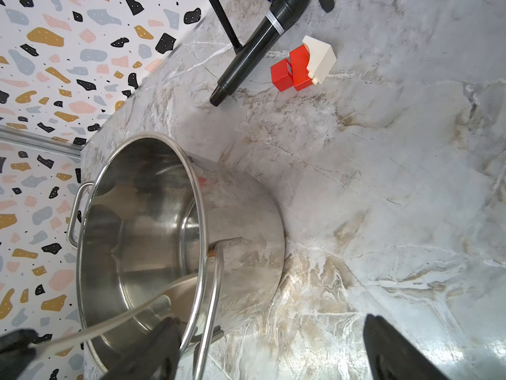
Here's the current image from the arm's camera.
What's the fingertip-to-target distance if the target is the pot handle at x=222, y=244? About 0.127 metres.
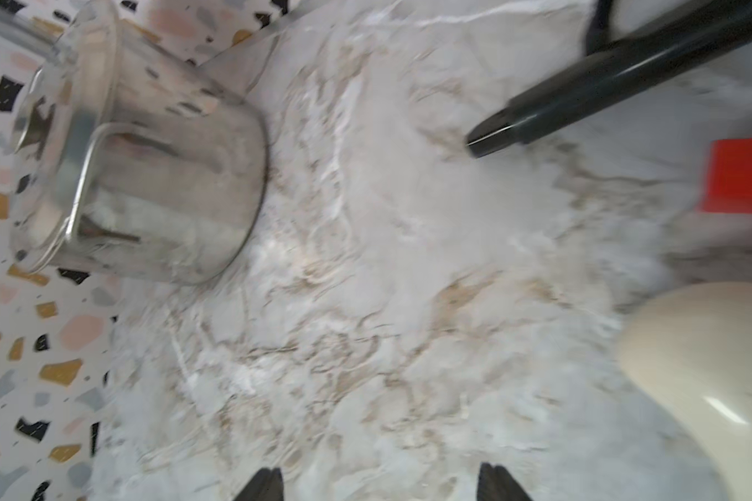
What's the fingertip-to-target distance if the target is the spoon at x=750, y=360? About 0.168 metres.
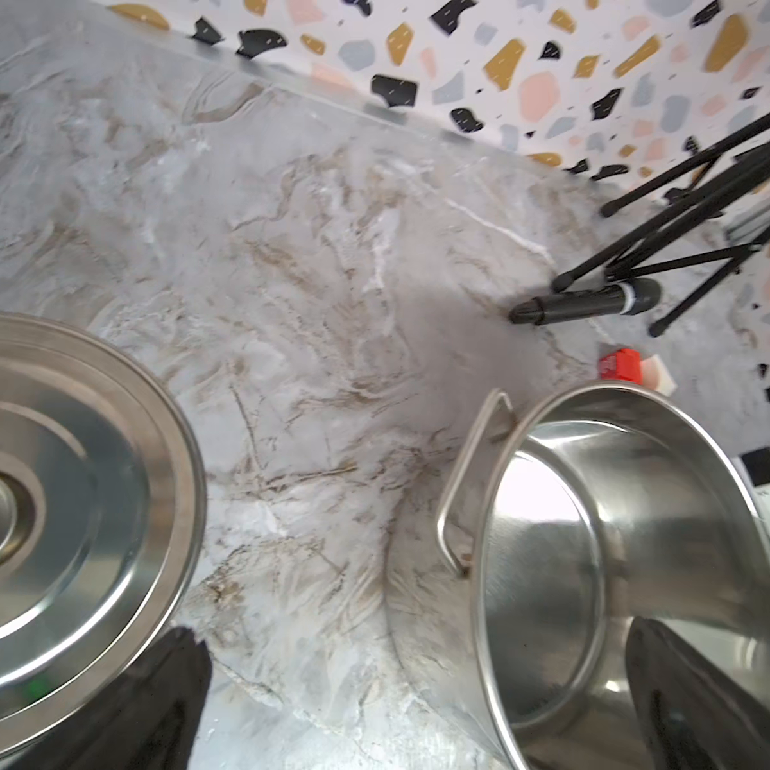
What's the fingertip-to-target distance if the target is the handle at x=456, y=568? About 0.141 metres.
